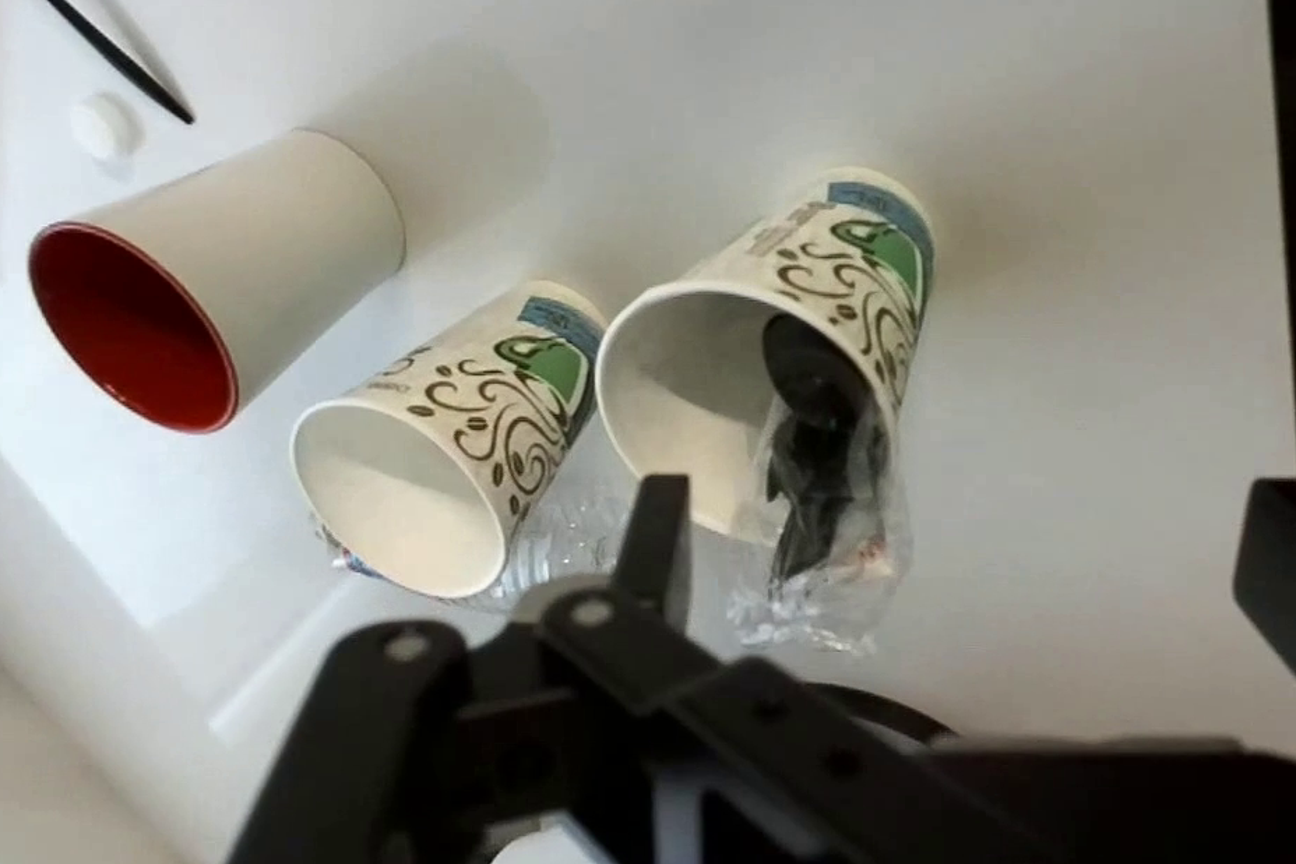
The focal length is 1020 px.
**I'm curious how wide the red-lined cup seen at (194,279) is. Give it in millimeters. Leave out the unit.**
79

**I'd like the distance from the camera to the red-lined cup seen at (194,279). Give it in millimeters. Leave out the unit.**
343

